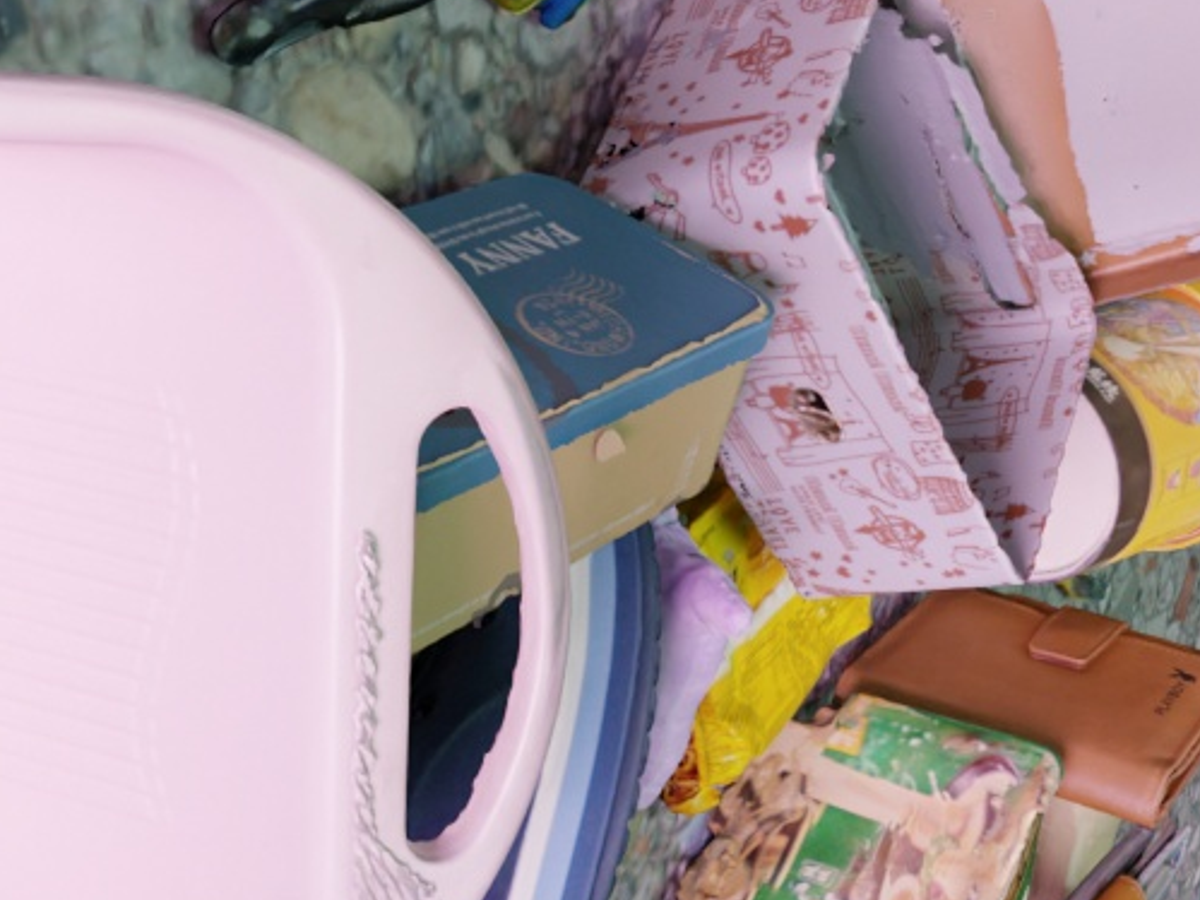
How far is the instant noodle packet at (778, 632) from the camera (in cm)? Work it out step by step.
Endpoints: (857, 596), (674, 812)
True size ≈ 9.4 cm
Size in pixels = sqrt((857 - 674)^2 + (812 - 596)^2) = 283 px
Focal length ≈ 2210 px
Depth = focal length * true size / size in pixels = 2210 * 9.4 / 283 = 73.4 cm
